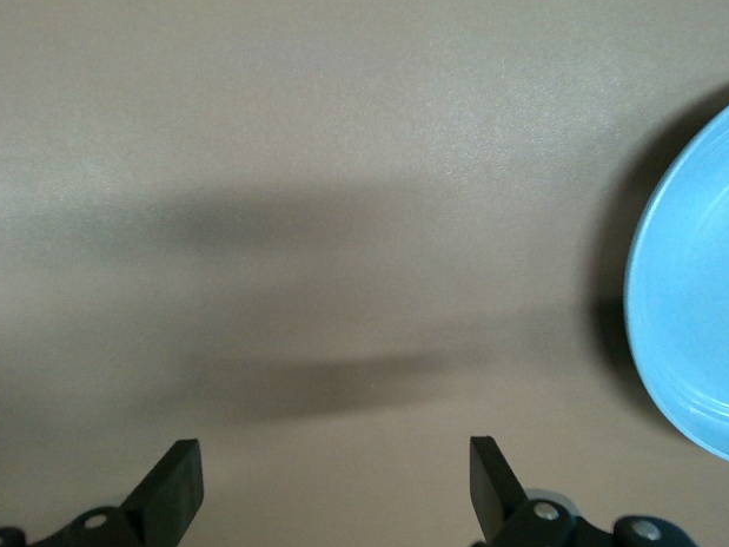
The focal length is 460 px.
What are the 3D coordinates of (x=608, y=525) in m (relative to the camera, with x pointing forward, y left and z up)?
(0.255, -0.139, -0.143)

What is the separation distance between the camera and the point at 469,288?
228 millimetres

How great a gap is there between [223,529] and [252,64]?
0.251 meters

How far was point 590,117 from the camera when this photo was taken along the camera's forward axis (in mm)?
211

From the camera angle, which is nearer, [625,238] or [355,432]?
[625,238]

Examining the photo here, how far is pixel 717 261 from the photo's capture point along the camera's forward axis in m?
0.219

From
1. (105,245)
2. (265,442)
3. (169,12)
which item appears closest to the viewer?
(169,12)

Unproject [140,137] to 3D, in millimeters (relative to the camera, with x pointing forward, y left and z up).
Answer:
(216, 106, 65)

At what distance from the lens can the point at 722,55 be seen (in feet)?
0.672

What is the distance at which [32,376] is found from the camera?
243 millimetres

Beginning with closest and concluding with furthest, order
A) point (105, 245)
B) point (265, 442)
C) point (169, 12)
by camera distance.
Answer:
point (169, 12)
point (105, 245)
point (265, 442)

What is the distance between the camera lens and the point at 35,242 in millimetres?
227

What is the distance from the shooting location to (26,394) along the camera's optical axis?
24.5 centimetres

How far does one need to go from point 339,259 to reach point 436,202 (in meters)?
0.055

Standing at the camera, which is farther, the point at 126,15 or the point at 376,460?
the point at 376,460

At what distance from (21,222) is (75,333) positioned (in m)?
0.061

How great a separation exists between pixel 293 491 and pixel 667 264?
228 mm

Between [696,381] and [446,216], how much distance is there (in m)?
0.152

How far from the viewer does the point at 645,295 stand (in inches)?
8.47

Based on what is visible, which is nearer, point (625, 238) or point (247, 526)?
point (625, 238)

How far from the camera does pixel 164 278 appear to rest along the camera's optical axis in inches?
9.06

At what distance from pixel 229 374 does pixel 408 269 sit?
10.9cm

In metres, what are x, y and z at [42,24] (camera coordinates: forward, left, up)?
(0.207, 0.146, 0.113)
